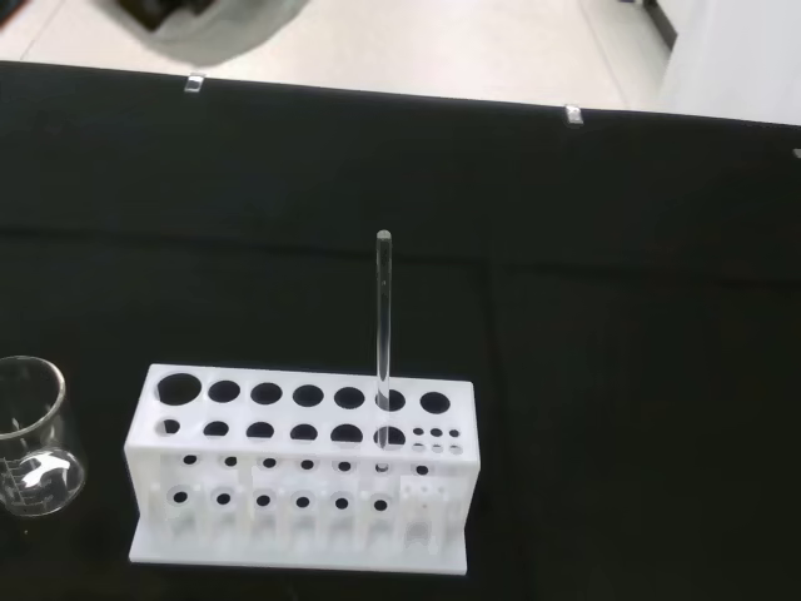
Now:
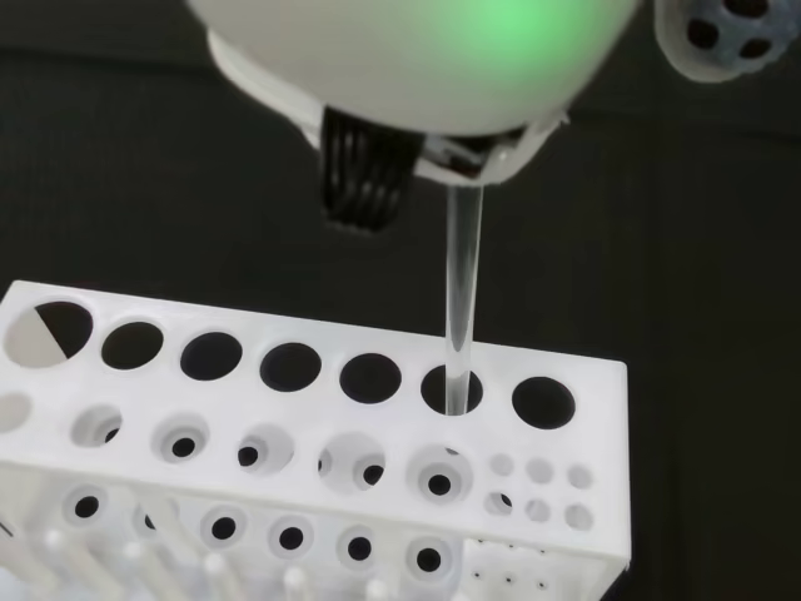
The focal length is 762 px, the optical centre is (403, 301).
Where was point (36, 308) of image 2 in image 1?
[167, 377]
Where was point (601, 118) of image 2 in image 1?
[453, 260]
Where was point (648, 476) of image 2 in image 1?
[493, 455]
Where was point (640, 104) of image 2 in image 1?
[475, 251]
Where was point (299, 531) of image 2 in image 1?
[305, 499]
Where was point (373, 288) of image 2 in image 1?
[328, 366]
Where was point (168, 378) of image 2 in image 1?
[247, 405]
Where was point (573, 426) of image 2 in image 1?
[449, 412]
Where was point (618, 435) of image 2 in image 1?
[471, 414]
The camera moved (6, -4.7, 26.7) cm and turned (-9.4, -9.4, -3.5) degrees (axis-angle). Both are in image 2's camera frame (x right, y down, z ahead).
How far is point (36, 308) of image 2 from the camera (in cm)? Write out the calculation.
Match in image 1: (167, 377)
Lens distortion: small
Corrected for the turn = (167, 377) rotated by (9.4, 9.4, 3.5) degrees = (299, 241)
Shift in x = 299 - 36 = 263 px
Pixels from centre = 299 - 403 = -104 px
Depth = (focal length * move right - pixels from centre * move ahead) / shift = (762 * 6 - (-104) * 26.7) / 263 = (4572 - (-2776.8)) / 263 = 7348.8 / 263 = 27.9 cm
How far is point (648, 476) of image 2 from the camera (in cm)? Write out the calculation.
Match in image 1: (493, 455)
Lens distortion: small
Corrected for the turn = (493, 455) rotated by (9.4, 9.4, 3.5) degrees = (614, 340)
Shift in y = 340 - 476 = -136 px
Pixels from centre = 340 - 301 = 39 px
Depth = (focal length * move down - pixels from centre * move ahead) / shift = (762 * (-4.7) - 39 * 26.7) / (-136) = (-3581.4 - 1041.3) / (-136) = -4622.7 / (-136) = 34.0 cm
